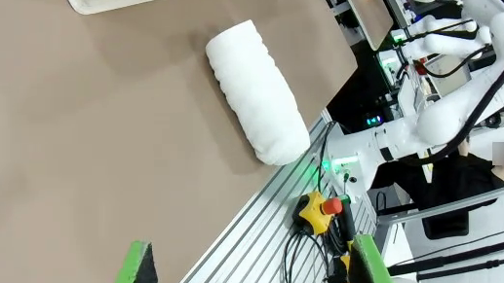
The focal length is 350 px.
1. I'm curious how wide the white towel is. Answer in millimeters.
Roughly 87 mm
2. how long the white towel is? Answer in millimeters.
Roughly 208 mm
